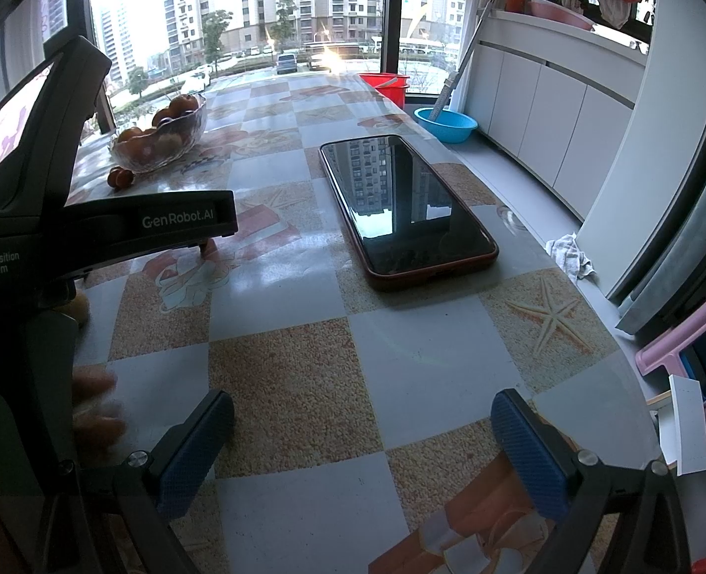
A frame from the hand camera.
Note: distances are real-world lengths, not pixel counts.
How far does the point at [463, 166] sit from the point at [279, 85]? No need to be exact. Around 0.41 meters.
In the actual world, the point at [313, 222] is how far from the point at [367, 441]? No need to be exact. Somewhere around 0.13 meters.
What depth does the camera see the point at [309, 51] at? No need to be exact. It's about 1.89 meters away.
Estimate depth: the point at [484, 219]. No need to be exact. 0.18 meters or so.
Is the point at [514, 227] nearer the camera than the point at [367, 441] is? no
